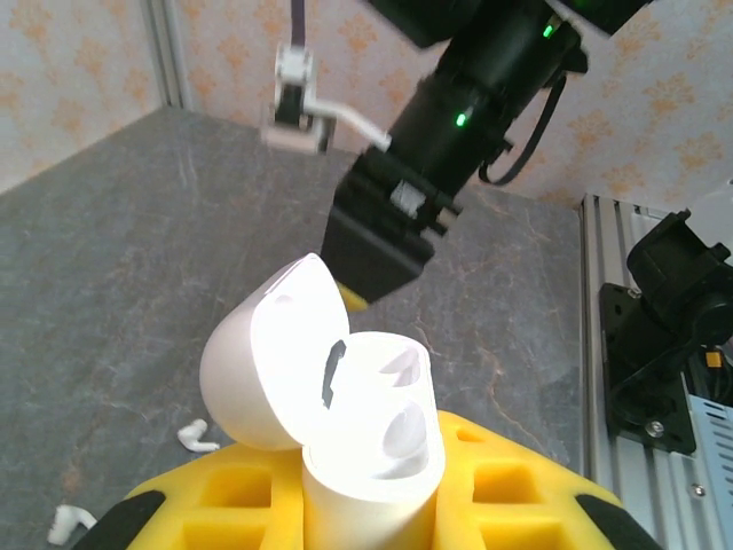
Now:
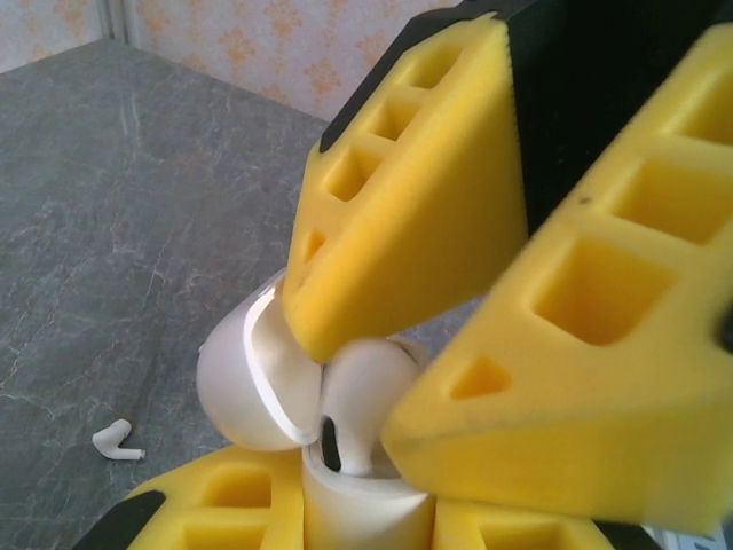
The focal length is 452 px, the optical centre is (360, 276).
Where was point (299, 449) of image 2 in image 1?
moved
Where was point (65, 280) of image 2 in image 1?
[147, 310]
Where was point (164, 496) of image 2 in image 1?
on the gripper
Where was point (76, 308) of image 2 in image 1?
[157, 333]
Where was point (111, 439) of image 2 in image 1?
[192, 435]
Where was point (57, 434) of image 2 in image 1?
[150, 433]
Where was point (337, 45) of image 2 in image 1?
[361, 86]
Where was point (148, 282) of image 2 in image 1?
[212, 308]
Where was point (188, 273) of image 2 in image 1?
[245, 297]
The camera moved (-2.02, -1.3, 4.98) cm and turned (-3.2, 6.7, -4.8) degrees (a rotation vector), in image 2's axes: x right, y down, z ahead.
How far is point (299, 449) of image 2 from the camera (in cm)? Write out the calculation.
In image 1: it moved, so can't triangulate
Depth by eye ≈ 7.1 cm
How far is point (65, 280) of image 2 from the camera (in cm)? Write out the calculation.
In image 1: (147, 310)
Lens distortion: small
Corrected for the turn = (147, 310) rotated by (3.2, -6.7, 4.8) degrees = (78, 265)
Parallax in y = 265 − 280 = -15 px
Pixels from centre = 265 − 276 = -11 px
Depth = (focal length × move down − pixels from centre × move ahead) / parallax = (452 × (-1.3) − (-11) × 4.98) / (-15) = (-587.6 − (-54.78)) / (-15) = -532.82 / (-15) = 35.5 cm
